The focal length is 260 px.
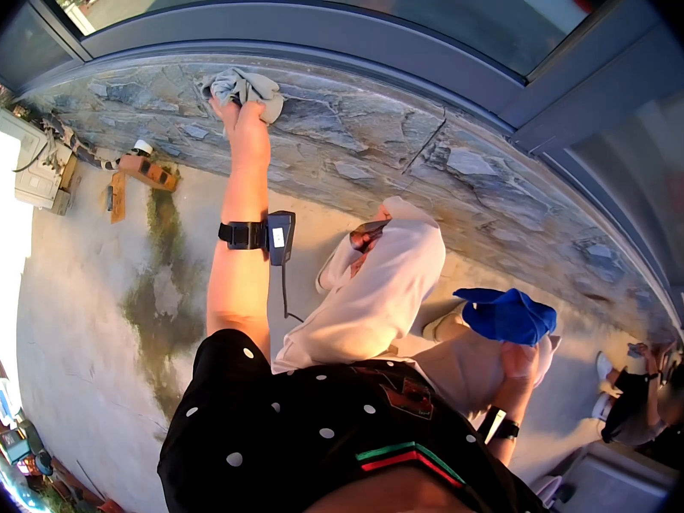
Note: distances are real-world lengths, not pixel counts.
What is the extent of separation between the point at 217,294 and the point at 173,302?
676mm

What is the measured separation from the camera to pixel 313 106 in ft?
1.103

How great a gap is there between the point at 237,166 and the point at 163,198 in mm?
764

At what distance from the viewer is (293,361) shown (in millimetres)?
431

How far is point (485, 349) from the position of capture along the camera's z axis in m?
0.494

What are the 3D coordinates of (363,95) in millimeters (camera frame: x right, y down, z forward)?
(28, -200, 283)

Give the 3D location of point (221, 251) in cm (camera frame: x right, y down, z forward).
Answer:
(-15.7, -0.6, 31.7)

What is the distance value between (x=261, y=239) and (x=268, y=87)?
205mm

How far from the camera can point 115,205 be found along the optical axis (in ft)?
2.602

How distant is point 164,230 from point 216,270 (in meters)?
0.710

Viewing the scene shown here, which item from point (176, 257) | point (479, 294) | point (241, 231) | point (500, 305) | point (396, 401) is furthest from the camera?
point (176, 257)

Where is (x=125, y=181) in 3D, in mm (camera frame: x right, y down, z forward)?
(-910, -323, 798)

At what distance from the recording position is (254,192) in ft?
1.045

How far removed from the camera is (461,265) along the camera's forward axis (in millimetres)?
890

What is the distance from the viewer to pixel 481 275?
0.893m

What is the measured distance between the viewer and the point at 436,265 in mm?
432

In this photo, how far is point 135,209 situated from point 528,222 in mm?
1263

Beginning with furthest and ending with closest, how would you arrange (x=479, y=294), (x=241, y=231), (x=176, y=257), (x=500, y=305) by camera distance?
(x=176, y=257) > (x=479, y=294) > (x=500, y=305) > (x=241, y=231)

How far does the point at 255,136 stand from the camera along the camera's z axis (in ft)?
0.932

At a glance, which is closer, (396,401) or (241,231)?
(396,401)

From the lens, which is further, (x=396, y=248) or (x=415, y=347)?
(x=415, y=347)

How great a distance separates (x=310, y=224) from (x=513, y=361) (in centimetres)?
70.5

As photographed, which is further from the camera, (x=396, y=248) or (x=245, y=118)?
(x=396, y=248)
